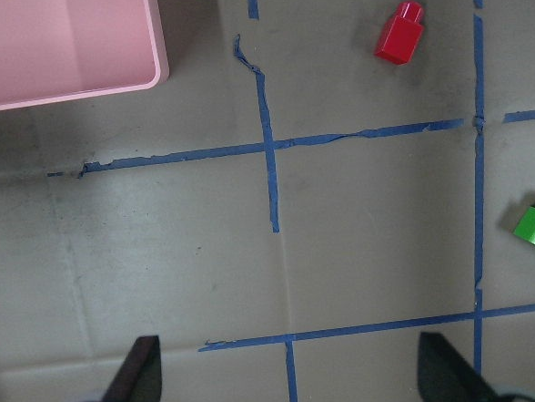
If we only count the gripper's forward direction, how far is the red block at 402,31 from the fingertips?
11.2 in.
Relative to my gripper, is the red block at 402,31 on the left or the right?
Right.
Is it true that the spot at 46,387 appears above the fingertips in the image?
No.
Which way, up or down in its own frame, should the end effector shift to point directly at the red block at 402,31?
Up.
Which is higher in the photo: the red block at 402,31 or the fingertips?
The red block at 402,31.
